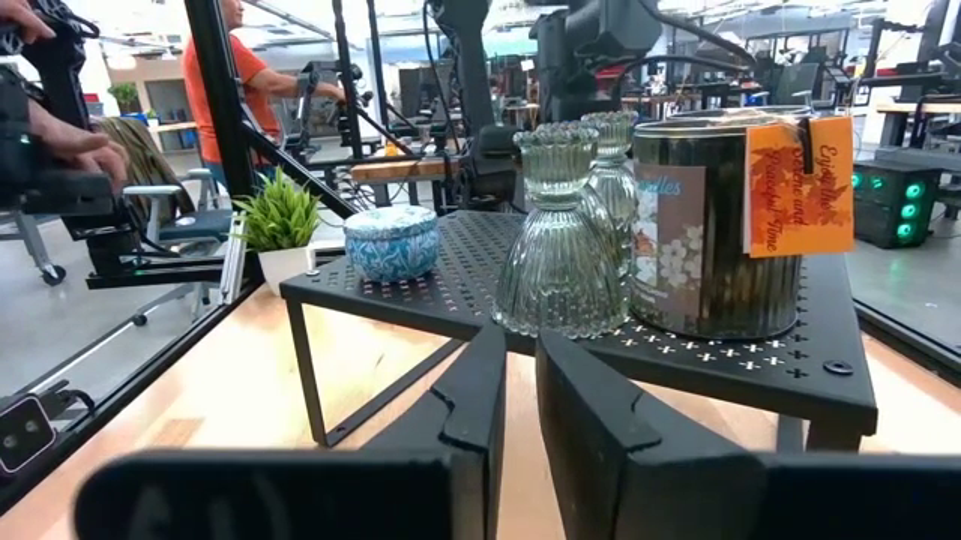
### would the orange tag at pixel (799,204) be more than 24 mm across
yes

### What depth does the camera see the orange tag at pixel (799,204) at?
182 mm

